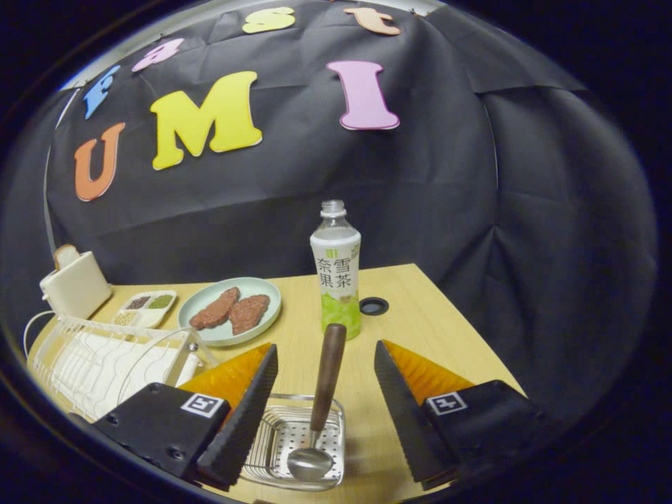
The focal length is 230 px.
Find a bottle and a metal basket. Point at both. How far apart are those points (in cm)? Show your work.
Bottle: at (334, 240), depth: about 24.2 cm
Metal basket: at (294, 422), depth: about 17.1 cm
Difference in the image plane: about 22.4 cm
Depth difference = 24.2 - 17.1 = 7.1 cm
Straight-line distance = sqrt(difference in the image plane^2 + depth difference^2) = sqrt(22.4^2 + 7.1^2) = 23.5 cm
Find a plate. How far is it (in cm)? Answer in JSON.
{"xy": [200, 299], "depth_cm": 40.3}
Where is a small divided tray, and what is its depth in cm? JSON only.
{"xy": [144, 309], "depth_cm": 36.7}
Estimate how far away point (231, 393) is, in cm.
8.0
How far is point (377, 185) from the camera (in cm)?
54.8
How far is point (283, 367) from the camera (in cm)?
26.2
